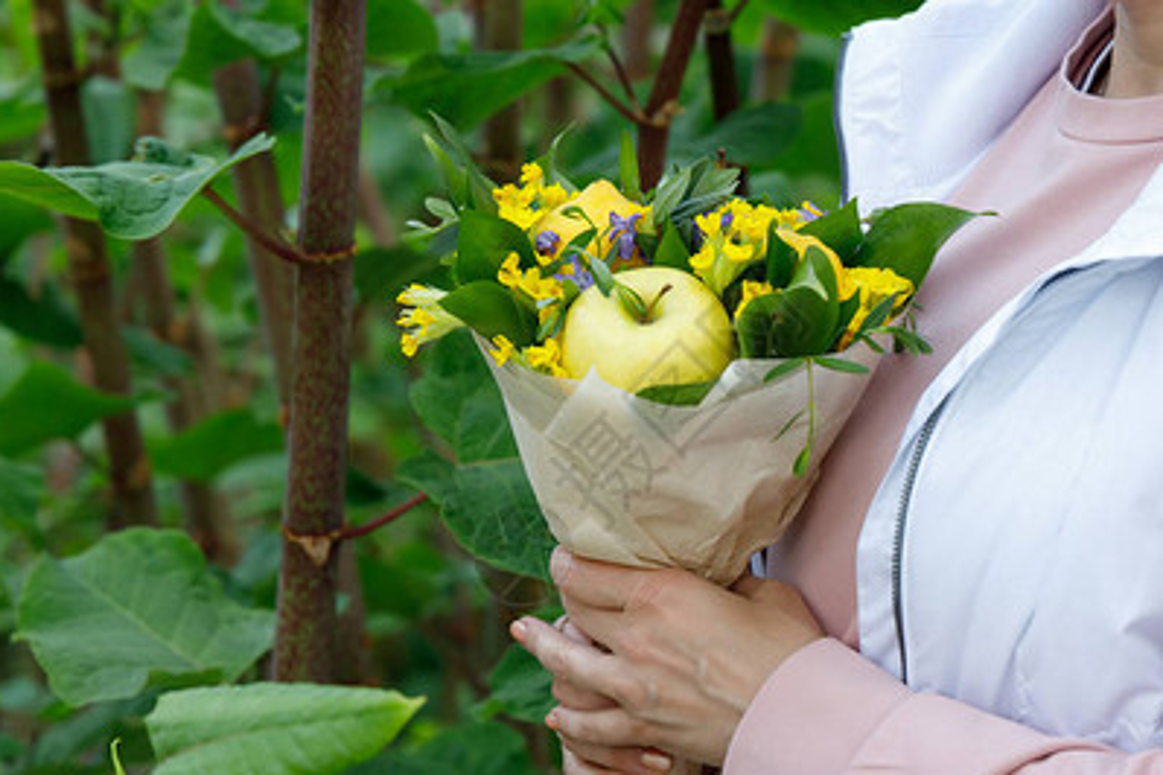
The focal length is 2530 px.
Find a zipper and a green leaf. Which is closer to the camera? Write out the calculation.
Zipper: pixel (902, 531), depth ~ 122.4 cm
Green leaf: pixel (252, 756), depth ~ 98.1 cm
Comparison: 98.1 < 122.4
Closer to the camera: green leaf
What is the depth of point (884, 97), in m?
1.486
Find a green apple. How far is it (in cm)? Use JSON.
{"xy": [651, 336], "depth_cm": 115.8}
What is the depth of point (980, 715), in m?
1.192
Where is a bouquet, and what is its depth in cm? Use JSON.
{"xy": [668, 356], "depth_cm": 116.3}
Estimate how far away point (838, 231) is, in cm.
123.9
